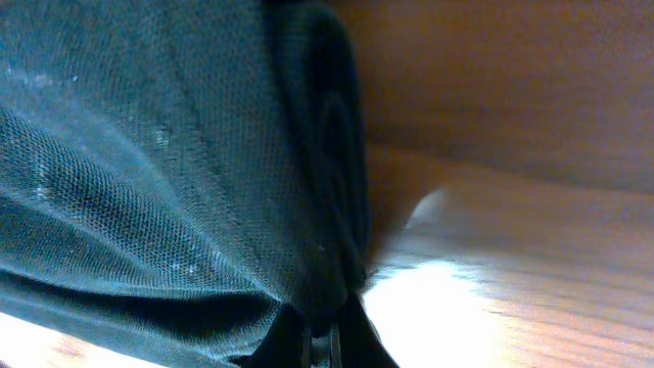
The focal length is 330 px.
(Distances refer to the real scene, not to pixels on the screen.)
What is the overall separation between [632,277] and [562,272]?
0.011m

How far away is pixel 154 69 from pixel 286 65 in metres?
0.031

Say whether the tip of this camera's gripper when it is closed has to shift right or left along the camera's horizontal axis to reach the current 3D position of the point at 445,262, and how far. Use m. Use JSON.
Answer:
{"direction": "right", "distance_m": 0.029}

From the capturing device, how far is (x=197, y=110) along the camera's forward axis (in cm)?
7.2

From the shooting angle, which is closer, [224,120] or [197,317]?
[224,120]

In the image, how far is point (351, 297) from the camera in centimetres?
7.9

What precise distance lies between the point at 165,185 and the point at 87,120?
0.98 inches

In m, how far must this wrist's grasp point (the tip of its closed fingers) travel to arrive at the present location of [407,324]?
0.025

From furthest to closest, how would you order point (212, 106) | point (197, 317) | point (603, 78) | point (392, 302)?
point (197, 317) → point (392, 302) → point (212, 106) → point (603, 78)

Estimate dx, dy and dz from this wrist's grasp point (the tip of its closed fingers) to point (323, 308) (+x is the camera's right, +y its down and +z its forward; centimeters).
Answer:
(0.0, -0.5, -1.6)

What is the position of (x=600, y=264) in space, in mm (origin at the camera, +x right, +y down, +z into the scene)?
(55, 16, 66)

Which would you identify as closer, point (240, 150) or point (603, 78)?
point (603, 78)

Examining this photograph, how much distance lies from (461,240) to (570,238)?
2.0 centimetres

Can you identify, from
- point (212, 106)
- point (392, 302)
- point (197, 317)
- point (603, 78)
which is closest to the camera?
point (603, 78)

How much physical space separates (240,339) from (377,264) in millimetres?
60

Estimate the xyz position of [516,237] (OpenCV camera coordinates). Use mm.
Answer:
(40, 12, 69)

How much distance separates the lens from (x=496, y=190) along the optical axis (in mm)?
65

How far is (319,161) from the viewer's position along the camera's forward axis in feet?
0.235

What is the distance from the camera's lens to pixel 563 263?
68 mm

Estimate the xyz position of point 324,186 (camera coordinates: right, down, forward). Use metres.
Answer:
(0.000, 0.001, 0.074)

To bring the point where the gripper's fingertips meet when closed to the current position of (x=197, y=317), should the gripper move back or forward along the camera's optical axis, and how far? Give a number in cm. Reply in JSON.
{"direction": "forward", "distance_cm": 2.4}

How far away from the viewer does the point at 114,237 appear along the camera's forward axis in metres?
0.103

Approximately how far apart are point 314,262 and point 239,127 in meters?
0.036

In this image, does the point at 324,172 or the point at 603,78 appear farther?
the point at 324,172

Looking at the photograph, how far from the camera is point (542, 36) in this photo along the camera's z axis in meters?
0.049

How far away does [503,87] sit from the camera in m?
0.055

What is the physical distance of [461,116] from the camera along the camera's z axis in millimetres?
60
